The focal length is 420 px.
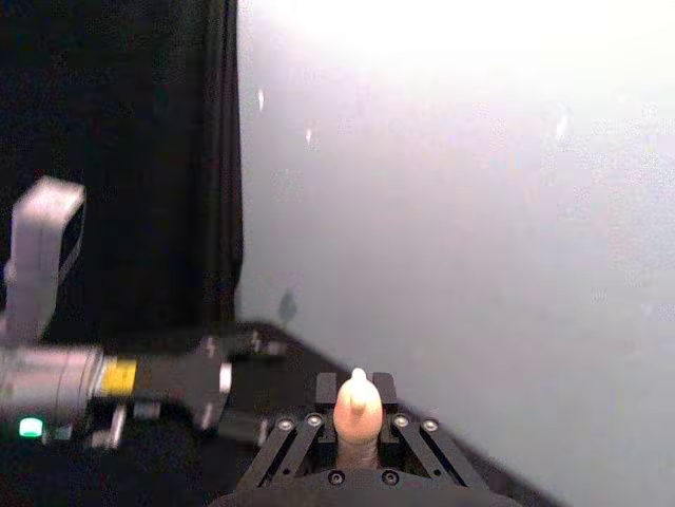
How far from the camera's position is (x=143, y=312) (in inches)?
36.11

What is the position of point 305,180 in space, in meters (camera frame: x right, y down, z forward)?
(-0.053, -0.130, 0.735)

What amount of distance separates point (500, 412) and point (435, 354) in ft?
0.332

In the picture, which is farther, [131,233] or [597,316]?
[131,233]

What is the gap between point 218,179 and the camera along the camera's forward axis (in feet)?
3.005

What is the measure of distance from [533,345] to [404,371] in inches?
7.65

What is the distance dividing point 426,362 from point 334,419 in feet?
1.411

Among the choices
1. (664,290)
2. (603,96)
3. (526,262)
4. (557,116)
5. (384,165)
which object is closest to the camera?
(664,290)

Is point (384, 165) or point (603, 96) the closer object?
point (603, 96)

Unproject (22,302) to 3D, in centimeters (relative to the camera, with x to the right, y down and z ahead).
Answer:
(-18.4, 2.9, 24.2)

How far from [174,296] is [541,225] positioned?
798 millimetres

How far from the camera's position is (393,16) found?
1.790 feet

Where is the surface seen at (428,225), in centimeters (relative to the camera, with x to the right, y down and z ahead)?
(11.7, -3.5, 52.1)

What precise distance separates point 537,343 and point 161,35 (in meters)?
0.891

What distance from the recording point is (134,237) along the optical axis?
2.897 feet

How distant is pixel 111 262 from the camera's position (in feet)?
2.838

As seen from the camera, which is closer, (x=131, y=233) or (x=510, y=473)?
(x=510, y=473)

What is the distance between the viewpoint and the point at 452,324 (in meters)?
0.501

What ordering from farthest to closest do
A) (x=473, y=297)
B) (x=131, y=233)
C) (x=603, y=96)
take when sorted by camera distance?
(x=131, y=233)
(x=473, y=297)
(x=603, y=96)

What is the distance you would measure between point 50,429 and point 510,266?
427 mm

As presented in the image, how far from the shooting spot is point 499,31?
431 millimetres

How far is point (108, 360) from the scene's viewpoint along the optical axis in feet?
1.041

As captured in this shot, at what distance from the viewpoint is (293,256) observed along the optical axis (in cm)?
78.1
